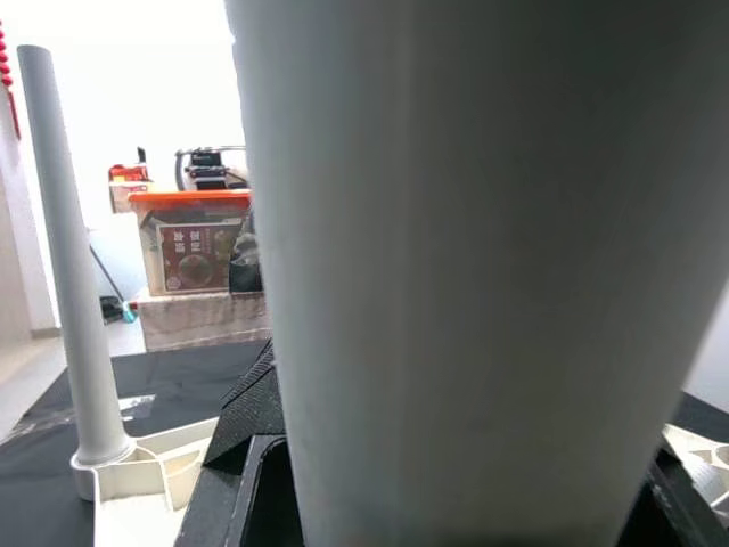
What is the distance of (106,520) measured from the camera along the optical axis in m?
0.361

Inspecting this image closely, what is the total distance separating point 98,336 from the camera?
412 mm

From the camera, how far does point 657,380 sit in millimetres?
50

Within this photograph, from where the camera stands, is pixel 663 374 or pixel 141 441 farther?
pixel 141 441

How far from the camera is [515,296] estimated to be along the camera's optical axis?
0.043 meters

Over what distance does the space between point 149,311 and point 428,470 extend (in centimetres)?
126.6

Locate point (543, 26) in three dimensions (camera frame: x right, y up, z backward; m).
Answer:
(0.014, 0.019, -0.037)

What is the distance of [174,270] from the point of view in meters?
1.221

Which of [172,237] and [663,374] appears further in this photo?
[172,237]

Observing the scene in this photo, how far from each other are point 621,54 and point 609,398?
3.4 centimetres

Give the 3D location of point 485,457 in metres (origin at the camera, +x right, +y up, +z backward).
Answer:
(0.013, -0.021, -0.051)

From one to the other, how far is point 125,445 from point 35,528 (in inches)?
3.36

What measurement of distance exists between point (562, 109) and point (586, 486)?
4.3 centimetres

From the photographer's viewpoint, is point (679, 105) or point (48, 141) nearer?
point (679, 105)

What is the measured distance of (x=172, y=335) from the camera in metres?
1.208

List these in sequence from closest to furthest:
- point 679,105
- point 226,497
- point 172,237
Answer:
point 679,105 → point 226,497 → point 172,237

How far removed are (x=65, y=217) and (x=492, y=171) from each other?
1.413 ft

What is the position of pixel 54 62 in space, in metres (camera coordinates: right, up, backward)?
(-0.247, 0.163, -0.370)

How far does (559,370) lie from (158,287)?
1.321m

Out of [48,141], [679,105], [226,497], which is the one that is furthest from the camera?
[48,141]

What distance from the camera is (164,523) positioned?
358 millimetres

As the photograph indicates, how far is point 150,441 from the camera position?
0.457m

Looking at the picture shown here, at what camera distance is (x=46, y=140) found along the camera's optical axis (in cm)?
37.1
